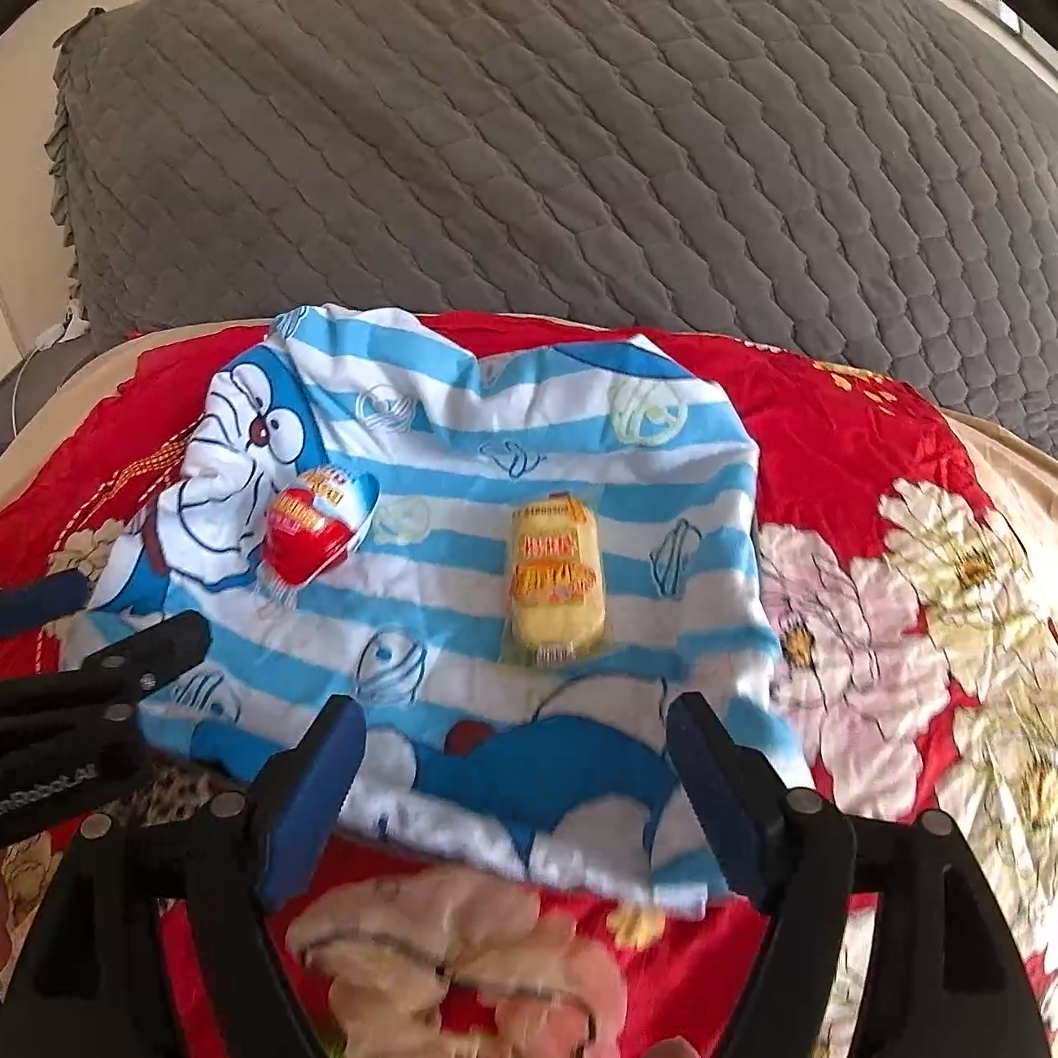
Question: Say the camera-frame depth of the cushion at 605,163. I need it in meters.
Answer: 0.340 meters

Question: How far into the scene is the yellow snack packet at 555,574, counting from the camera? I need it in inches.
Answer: 8.1 inches

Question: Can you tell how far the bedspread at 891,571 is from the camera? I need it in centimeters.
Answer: 22.3 centimeters

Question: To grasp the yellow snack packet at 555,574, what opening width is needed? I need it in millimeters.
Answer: 38 millimeters

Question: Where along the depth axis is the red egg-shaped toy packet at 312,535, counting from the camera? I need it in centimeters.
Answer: 21.5 centimeters

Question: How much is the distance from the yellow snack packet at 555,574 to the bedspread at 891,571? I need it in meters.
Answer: 0.194 meters

